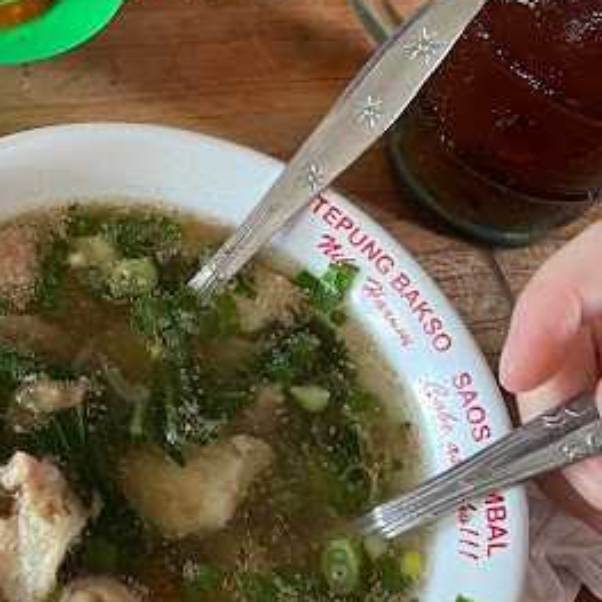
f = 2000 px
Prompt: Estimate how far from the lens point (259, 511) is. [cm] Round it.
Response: The camera is 47 cm from point (259, 511).

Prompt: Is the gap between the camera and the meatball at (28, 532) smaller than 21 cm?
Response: nope

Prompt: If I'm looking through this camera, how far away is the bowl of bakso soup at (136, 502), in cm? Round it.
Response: Close to 47 cm.

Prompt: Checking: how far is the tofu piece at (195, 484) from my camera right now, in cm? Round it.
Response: I'd say 47 cm.

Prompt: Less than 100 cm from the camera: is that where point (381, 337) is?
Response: yep

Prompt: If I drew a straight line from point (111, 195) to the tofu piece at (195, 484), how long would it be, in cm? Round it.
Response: Around 8 cm, point to point.

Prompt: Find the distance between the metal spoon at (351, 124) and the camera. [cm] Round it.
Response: Approximately 48 cm.

